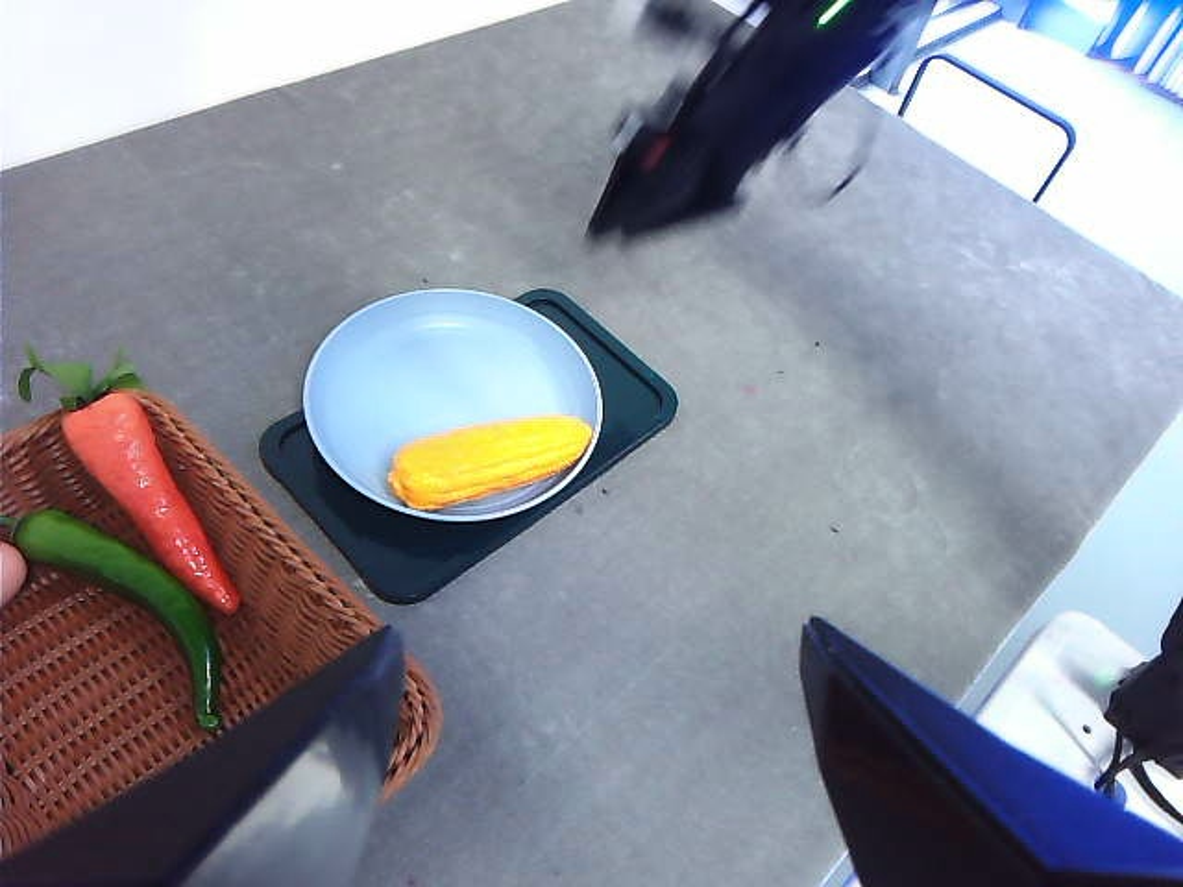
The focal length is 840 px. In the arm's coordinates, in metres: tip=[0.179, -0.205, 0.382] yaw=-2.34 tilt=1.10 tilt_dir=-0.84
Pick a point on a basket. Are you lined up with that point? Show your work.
Basket: at (56, 686)
Where the gripper would land, going straight down: below the picture
Gap right in the picture ≈ -0.246 m
Gap up in the picture ≈ 0.143 m
Picture right, in the arm's axes = (cos(yaw), sin(yaw)) = (cos(-2.34), sin(-2.34)) = (-0.696, -0.718)
Picture up, in the arm's axes = (-sin(yaw), cos(yaw)) = (0.718, -0.696)
Move = gap right × picture right + gap up × picture up = -0.246 × (-0.696, -0.718) + 0.143 × (0.718, -0.696) = (0.274, 0.077) m
Target = tip + move = (0.179, -0.205) + (0.274, 0.077) = (0.453, -0.128) m
Distance to move = √(0.274² + 0.077²) = 0.285 m
Lined up (within 0.02 m)? 0.285 ≥ 0.02, so no
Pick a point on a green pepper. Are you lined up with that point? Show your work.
Green pepper: at (130, 583)
Where the gripper would land, going straight down: below the picture
Gap right in the picture ≈ -0.215 m
Gap up in the picture ≈ 0.189 m
Picture right, in the arm's axes = (cos(yaw), sin(yaw)) = (cos(-2.34), sin(-2.34)) = (-0.696, -0.718)
Picture up, in the arm's axes = (-sin(yaw), cos(yaw)) = (0.718, -0.696)
Move = gap right × picture right + gap up × picture up = -0.215 × (-0.696, -0.718) + 0.189 × (0.718, -0.696) = (0.285, 0.023) m
Target = tip + move = (0.179, -0.205) + (0.285, 0.023) = (0.464, -0.182) m
Distance to move = √(0.285² + 0.023²) = 0.286 m
Lined up (within 0.02 m)? 0.286 ≥ 0.02, so no
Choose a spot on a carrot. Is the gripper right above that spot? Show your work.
Carrot: at (150, 488)
Where the gripper would land, going straight down: below the picture
Gap right in the picture ≈ -0.216 m
Gap up in the picture ≈ 0.236 m
Picture right, in the arm's axes = (cos(yaw), sin(yaw)) = (cos(-2.34), sin(-2.34)) = (-0.696, -0.718)
Picture up, in the arm's axes = (-sin(yaw), cos(yaw)) = (0.718, -0.696)
Move = gap right × picture right + gap up × picture up = -0.216 × (-0.696, -0.718) + 0.236 × (0.718, -0.696) = (0.320, -0.009) m
Target = tip + move = (0.179, -0.205) + (0.320, -0.009) = (0.499, -0.214) m
Distance to move = √(0.320² + (-0.009)²) = 0.320 m
Lined up (within 0.02 m)? 0.320 ≥ 0.02, so no
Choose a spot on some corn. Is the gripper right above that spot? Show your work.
Corn: at (490, 461)
Where the gripper would land, going straight down: below the picture
Gap right in the picture ≈ -0.033 m
Gap up in the picture ≈ 0.296 m
Picture right, in the arm's axes = (cos(yaw), sin(yaw)) = (cos(-2.34), sin(-2.34)) = (-0.696, -0.718)
Picture up, in the arm's axes = (-sin(yaw), cos(yaw)) = (0.718, -0.696)
Move = gap right × picture right + gap up × picture up = -0.033 × (-0.696, -0.718) + 0.296 × (0.718, -0.696) = (0.235, -0.182) m
Target = tip + move = (0.179, -0.205) + (0.235, -0.182) = (0.414, -0.387) m
Distance to move = √(0.235² + (-0.182)²) = 0.297 m
Lined up (within 0.02 m)? 0.297 ≥ 0.02, so no
